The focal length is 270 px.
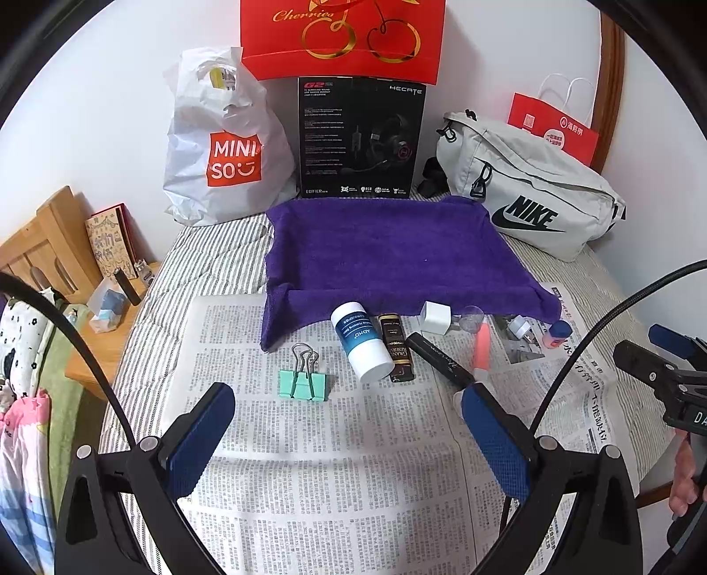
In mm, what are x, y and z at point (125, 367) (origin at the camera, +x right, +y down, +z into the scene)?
(-266, 72, 237)

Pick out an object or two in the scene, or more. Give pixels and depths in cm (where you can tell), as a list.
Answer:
- wooden bedside shelf (119, 341)
- purple towel (389, 247): 38.0 cm
- white Miniso bag (220, 146): 31.9 cm
- dark tube (395, 354)
- black headset box (360, 137): 39.7 cm
- green binder clip (303, 384): 23.2 cm

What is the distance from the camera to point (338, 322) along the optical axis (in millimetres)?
263

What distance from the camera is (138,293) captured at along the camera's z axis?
537 millimetres

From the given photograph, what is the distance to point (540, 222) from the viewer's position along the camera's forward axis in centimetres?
37.3

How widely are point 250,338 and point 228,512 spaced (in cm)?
17.9

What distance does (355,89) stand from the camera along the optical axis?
0.33 meters

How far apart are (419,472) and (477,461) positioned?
55 millimetres

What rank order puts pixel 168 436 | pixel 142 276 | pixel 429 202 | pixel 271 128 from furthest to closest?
pixel 142 276, pixel 429 202, pixel 271 128, pixel 168 436

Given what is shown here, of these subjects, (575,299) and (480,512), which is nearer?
(480,512)

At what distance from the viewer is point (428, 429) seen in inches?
8.54

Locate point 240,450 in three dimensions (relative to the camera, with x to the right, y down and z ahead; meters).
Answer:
(-0.093, 0.123, 0.197)

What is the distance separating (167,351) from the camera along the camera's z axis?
25.8cm

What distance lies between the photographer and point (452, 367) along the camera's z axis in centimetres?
24.5

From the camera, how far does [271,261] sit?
306 millimetres

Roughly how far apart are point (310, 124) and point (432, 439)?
1.533 feet

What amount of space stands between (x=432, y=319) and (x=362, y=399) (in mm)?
109

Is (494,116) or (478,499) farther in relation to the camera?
(494,116)
